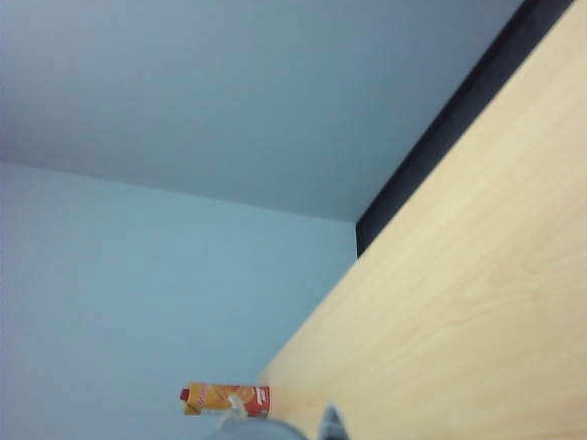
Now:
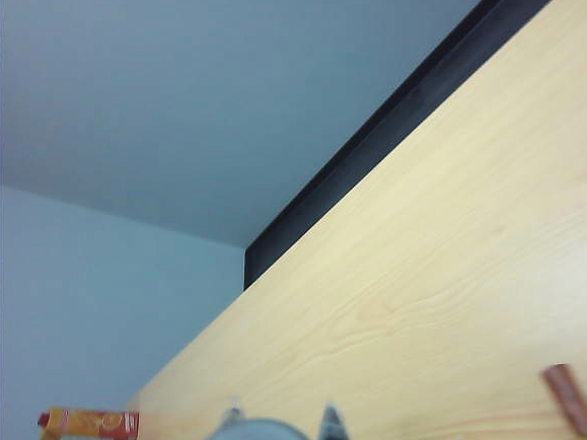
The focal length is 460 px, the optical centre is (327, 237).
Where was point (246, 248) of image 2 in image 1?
[356, 223]
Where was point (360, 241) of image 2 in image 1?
[484, 191]
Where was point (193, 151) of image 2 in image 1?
[293, 129]
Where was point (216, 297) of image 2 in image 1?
[331, 272]
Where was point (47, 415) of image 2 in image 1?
[187, 390]
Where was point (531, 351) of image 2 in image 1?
out of view
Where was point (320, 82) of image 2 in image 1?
[417, 32]
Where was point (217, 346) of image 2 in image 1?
[334, 320]
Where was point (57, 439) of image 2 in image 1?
[197, 412]
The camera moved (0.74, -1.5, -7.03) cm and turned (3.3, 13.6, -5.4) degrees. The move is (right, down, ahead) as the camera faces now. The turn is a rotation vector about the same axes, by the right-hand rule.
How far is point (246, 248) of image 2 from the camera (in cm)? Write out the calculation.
Same point in image 1: (356, 223)
Lens distortion: small
With the camera's turn undone = (356, 223) rotated by (-3.3, -13.6, 5.4) degrees = (246, 247)
Disparity in y = 247 - 248 = -1 px, too small to triangulate
Depth ≈ 294.3 cm
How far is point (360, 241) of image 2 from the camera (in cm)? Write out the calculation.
Same point in image 1: (484, 191)
Lens distortion: small
With the camera's turn undone = (484, 191) rotated by (-3.3, -13.6, 5.4) degrees = (371, 229)
Disparity in y = 229 - 241 = -12 px
Pixels from centre = 229 - 237 = -8 px
Depth = (focal length * move down - pixels from centre * move ahead) / disparity = (460 * (-1.5) - (-8) * (-7.03)) / (-12) = (-690 - 56.24) / (-12) = -746.24 / (-12) = 62.2 cm
